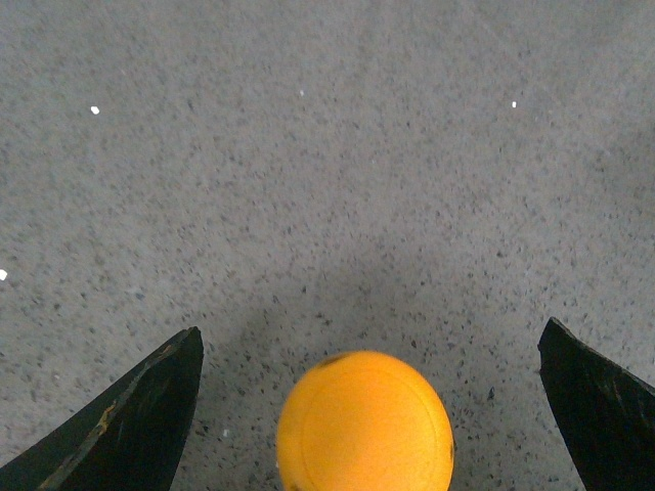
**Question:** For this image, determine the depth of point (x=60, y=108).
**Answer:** 21.7 centimeters.

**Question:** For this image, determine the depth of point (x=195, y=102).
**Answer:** 22.9 centimeters.

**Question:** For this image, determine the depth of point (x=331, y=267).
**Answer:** 18.4 centimeters.

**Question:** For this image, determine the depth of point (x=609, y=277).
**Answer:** 19.7 centimeters.

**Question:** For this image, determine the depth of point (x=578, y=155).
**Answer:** 23.8 centimeters.

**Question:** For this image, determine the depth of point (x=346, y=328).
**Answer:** 17.0 centimeters.

